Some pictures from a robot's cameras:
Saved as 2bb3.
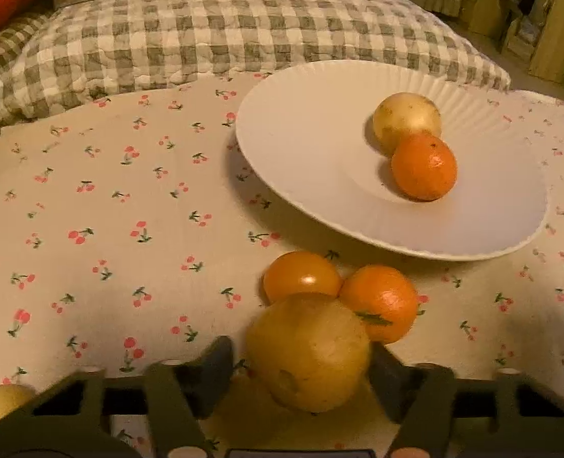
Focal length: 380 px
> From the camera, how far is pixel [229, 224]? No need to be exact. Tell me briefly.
Estimated at 221 millimetres.
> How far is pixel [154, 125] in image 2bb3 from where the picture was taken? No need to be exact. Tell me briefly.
Estimated at 280 millimetres.
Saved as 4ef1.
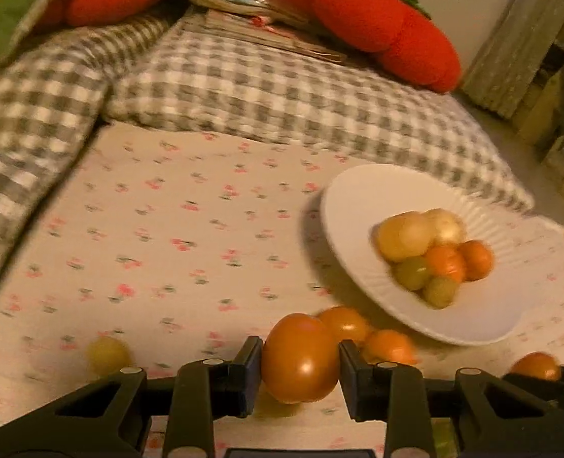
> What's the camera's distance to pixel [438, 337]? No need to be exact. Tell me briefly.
234 millimetres, roughly.
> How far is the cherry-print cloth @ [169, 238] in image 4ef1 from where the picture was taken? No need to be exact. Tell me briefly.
Depth: 296 millimetres.
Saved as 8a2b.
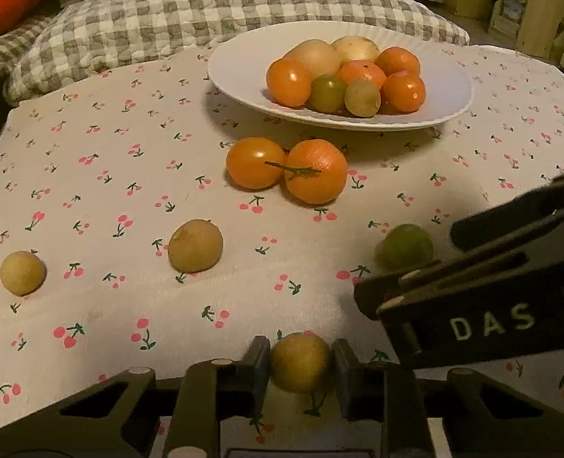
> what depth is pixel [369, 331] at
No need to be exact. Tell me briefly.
Maybe 169 millimetres.
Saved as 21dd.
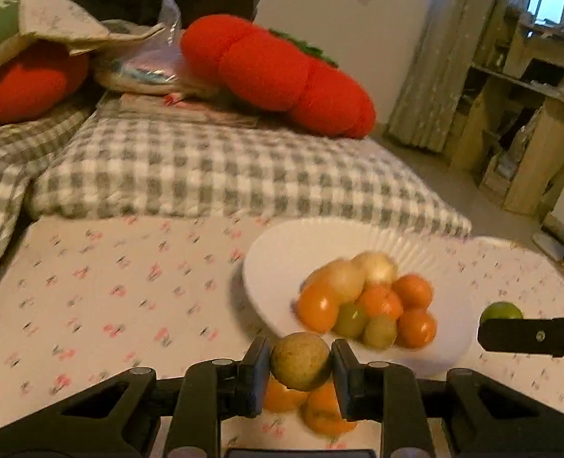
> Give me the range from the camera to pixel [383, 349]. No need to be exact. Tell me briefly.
I'd say 275 millimetres.
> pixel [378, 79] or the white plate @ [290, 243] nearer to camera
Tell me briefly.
The nearer one is the white plate @ [290, 243].
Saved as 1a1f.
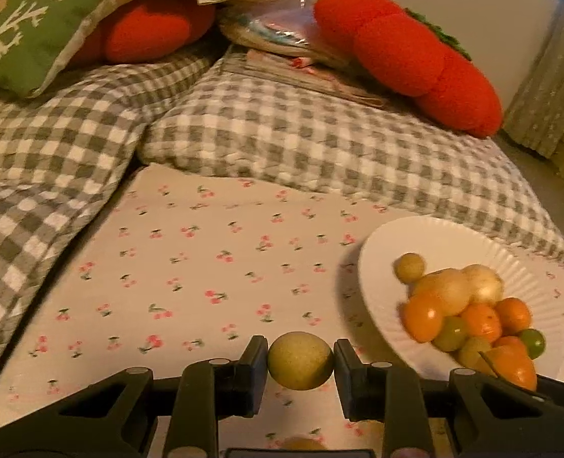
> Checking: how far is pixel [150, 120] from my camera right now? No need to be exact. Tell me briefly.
About 408 millimetres from the camera.
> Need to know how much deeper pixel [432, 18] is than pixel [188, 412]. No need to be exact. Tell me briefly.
1773 millimetres.
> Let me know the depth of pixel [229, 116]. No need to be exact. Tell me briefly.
It's about 396 millimetres away.
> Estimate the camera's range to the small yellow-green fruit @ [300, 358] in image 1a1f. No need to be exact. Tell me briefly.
The camera is 134 millimetres from the small yellow-green fruit @ [300, 358] in image 1a1f.
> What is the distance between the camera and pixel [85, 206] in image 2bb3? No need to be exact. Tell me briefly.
226 millimetres.
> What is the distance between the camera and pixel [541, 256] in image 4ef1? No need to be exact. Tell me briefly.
About 434 millimetres from the camera.
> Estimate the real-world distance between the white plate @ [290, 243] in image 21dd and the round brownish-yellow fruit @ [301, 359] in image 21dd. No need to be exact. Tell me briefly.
About 230 millimetres apart.
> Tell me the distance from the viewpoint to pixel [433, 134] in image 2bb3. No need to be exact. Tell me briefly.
241 millimetres or so.
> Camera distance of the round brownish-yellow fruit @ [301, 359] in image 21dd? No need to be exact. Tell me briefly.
Close to 133 millimetres.
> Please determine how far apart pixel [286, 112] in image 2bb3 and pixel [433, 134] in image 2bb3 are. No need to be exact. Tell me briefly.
My estimate is 102 millimetres.
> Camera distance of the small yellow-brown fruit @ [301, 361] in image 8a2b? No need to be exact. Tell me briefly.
135 millimetres.
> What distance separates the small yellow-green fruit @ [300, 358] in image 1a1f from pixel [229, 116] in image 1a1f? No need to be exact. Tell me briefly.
319 millimetres
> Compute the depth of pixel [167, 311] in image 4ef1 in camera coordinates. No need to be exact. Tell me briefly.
It's 249 millimetres away.
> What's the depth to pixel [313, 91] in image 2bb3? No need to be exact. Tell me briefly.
I'd estimate 273 millimetres.
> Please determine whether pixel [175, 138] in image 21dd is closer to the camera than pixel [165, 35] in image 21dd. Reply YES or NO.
YES
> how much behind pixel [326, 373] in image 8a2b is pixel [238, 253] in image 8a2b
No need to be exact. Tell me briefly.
The gap is 63 millimetres.
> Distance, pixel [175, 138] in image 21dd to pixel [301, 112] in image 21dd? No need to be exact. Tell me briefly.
About 191 millimetres apart.
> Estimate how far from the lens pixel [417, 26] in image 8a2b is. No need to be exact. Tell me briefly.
It's roughly 437 millimetres from the lens.
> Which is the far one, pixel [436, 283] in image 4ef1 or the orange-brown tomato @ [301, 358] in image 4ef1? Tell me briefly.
Pixel [436, 283] in image 4ef1 is deeper.
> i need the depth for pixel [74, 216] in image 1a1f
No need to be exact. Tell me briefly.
Maybe 274 millimetres.
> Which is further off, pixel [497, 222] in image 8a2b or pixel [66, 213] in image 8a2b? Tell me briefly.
The farther one is pixel [66, 213] in image 8a2b.
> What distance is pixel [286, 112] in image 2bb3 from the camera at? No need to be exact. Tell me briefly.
Somewhere near 252 millimetres.
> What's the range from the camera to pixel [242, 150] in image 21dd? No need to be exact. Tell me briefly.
Its depth is about 462 millimetres.
